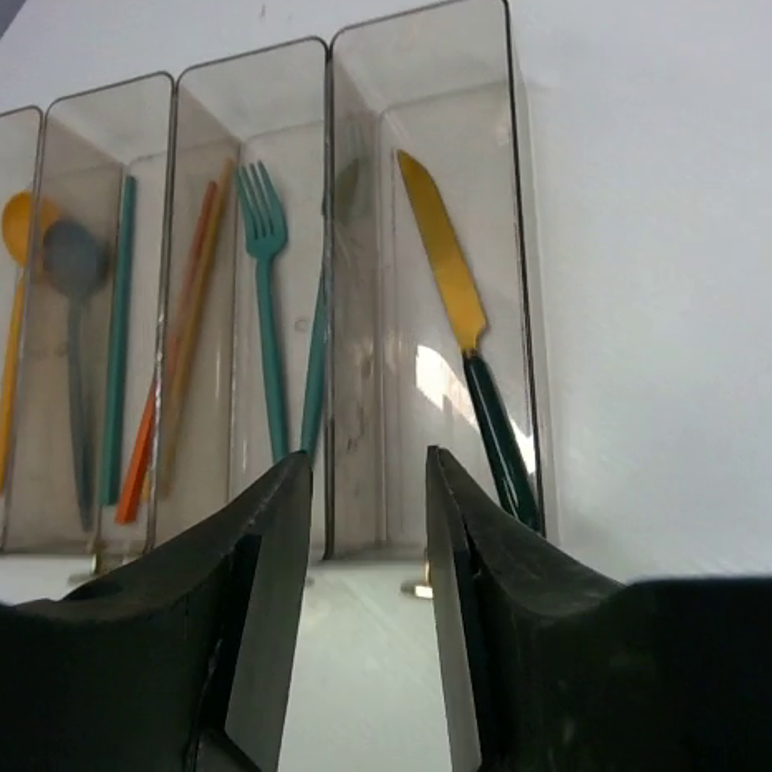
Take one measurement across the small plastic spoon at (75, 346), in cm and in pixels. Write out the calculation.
Real size ≈ 13.7 cm
Opposite edges: (75, 222), (75, 486)
Size in pixels = 486 - 222 = 264 px
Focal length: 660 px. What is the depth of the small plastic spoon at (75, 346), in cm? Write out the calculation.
Distance from the camera = focal length · real size / size in pixels = 660 · 13.7 / 264 = 34.2 cm
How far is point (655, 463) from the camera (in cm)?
27.0
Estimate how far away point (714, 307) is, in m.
0.274
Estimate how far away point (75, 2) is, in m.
0.429
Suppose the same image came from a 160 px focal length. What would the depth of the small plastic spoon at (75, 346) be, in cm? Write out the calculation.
Distance from the camera = focal length · real size / size in pixels = 160 · 13.7 / 264 = 8.3 cm
